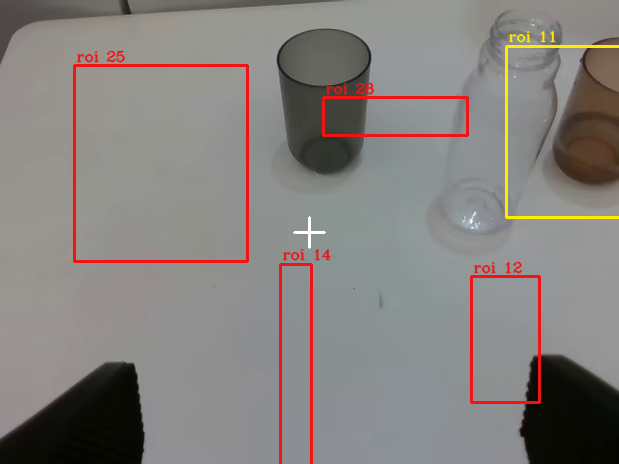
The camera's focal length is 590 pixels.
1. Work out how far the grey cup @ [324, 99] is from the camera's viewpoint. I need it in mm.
416 mm
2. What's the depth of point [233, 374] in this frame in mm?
375 mm
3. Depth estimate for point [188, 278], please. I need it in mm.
422 mm
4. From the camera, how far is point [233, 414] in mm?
358 mm
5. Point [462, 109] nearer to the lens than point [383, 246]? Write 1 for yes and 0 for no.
1
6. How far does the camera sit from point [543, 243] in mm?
430 mm
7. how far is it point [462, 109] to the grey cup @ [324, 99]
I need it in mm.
96 mm
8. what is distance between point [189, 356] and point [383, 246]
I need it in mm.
159 mm
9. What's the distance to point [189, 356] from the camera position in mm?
384 mm
